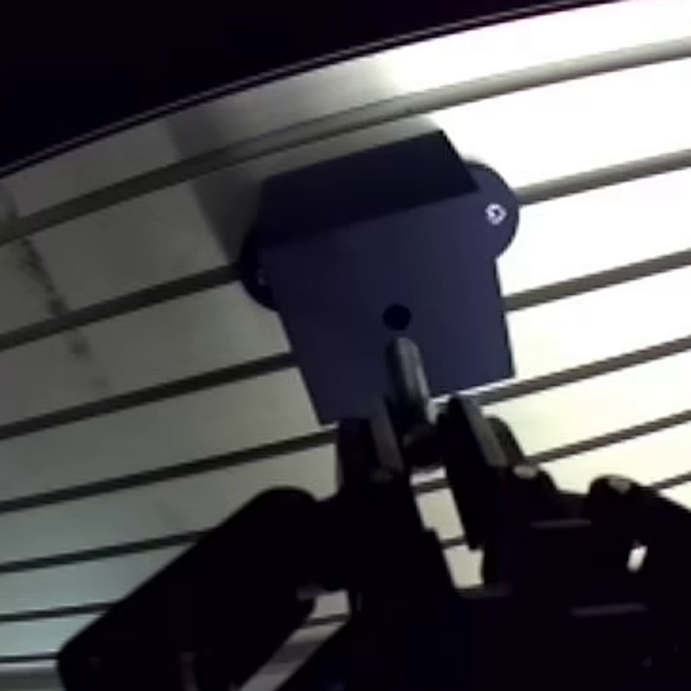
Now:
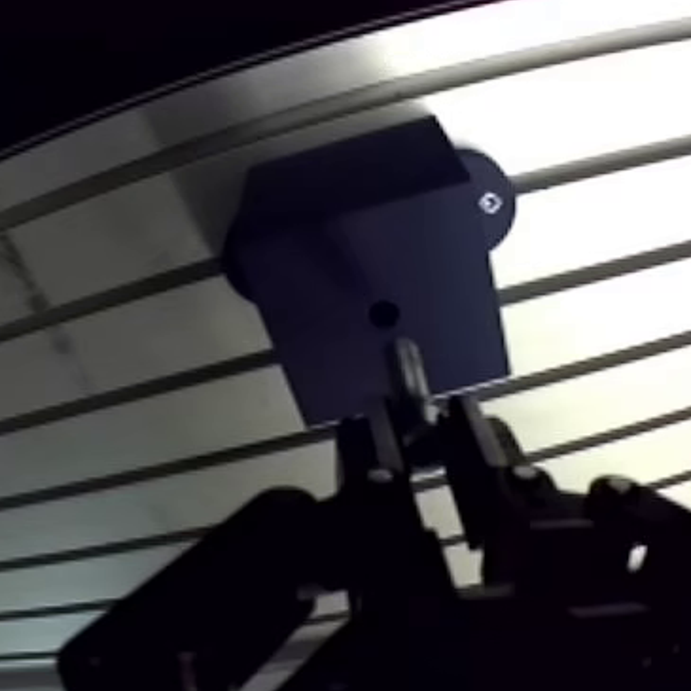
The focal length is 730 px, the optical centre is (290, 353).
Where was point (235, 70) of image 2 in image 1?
[253, 85]
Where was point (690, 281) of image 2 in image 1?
[684, 289]
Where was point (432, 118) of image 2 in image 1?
[440, 132]
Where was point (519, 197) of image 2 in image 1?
[522, 208]
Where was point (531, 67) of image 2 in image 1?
[534, 84]
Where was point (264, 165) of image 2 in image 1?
[280, 176]
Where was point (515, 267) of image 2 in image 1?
[519, 275]
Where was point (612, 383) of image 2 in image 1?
[610, 387]
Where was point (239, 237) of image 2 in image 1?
[256, 244]
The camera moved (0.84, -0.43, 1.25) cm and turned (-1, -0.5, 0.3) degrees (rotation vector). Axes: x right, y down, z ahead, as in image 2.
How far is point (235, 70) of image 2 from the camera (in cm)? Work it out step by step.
Same point in image 1: (253, 85)
Lens distortion: too large to triangulate
Depth by eye: about 25.3 cm
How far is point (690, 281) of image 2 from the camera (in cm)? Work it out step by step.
Same point in image 1: (684, 289)
Lens distortion: too large to triangulate
Depth by eye: about 29.8 cm
